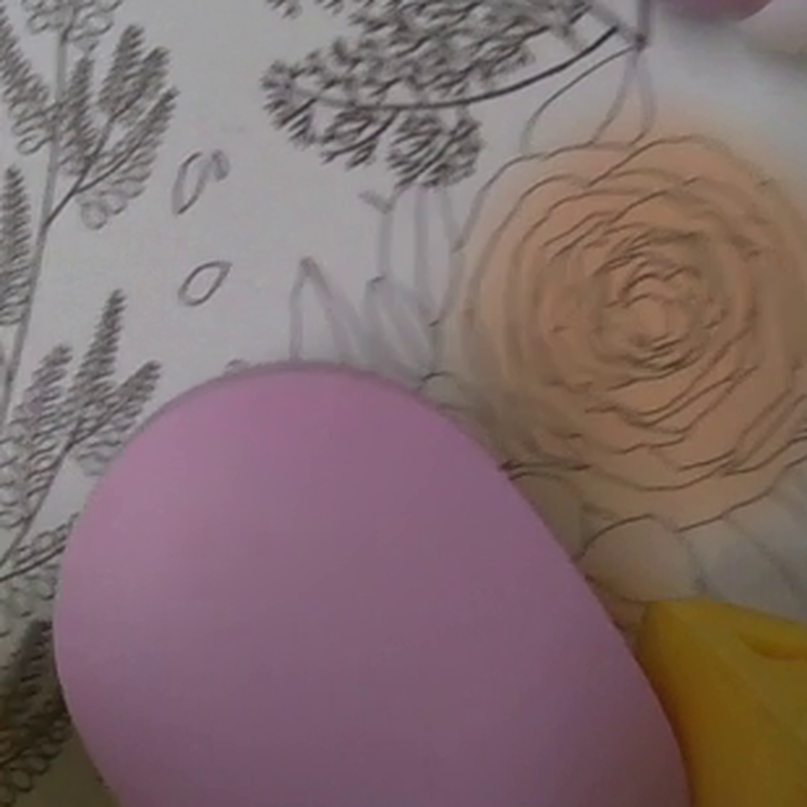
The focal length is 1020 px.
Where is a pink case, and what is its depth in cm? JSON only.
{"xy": [372, 682], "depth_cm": 7.0}
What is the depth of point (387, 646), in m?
0.071
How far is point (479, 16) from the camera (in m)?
0.107
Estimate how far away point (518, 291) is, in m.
0.106
